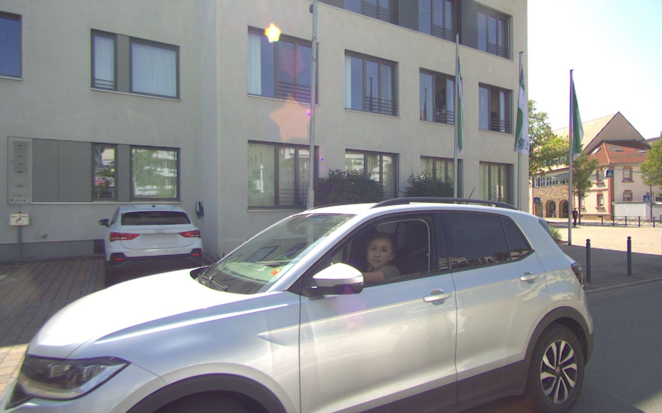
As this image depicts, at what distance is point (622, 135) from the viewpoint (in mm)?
57676

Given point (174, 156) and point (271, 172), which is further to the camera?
point (174, 156)

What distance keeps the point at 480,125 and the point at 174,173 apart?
41.2ft

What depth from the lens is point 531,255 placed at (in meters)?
2.84

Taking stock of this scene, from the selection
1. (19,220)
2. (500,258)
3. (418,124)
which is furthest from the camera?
(418,124)

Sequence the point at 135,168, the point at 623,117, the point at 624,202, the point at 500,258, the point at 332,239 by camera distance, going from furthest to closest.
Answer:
the point at 623,117, the point at 624,202, the point at 135,168, the point at 500,258, the point at 332,239

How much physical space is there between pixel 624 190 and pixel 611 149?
254 inches

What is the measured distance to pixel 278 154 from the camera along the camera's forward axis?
40.1 ft

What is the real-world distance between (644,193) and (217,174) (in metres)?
51.3

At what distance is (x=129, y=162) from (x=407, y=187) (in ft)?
29.6

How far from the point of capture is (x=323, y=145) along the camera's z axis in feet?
40.9

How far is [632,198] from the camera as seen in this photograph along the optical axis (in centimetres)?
4597

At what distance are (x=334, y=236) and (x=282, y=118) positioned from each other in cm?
1011

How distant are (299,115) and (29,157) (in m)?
7.64

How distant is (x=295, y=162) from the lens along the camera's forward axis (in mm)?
12432

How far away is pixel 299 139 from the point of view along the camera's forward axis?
39.5 feet

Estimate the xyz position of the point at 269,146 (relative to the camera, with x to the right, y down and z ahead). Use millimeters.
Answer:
(-1928, -1815, 12054)

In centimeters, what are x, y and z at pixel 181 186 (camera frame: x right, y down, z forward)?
(-494, -65, 1277)

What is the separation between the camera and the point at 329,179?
420 inches

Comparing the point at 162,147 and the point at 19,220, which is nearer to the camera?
the point at 19,220

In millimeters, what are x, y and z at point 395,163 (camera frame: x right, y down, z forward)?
(2370, -1514, 14129)

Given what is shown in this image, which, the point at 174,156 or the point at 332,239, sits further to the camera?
the point at 174,156

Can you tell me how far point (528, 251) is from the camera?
9.44ft
